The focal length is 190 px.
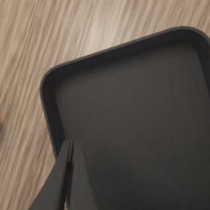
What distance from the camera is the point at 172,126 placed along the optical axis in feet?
0.672

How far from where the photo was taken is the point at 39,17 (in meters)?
0.226

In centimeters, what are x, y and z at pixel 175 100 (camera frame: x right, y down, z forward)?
(7.2, -0.5, 20.3)

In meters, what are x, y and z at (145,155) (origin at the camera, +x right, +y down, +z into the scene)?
(0.043, 0.054, 0.210)

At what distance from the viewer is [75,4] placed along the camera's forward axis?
8.58 inches

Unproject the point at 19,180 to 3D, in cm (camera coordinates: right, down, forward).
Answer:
(-11.0, 9.8, 23.9)

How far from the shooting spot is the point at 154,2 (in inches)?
8.07

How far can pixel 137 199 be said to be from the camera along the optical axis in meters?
0.214

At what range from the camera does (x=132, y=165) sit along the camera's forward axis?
0.213 metres

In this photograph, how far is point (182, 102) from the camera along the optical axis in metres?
0.203

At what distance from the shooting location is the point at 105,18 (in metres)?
0.213

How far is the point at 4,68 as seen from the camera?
0.774ft
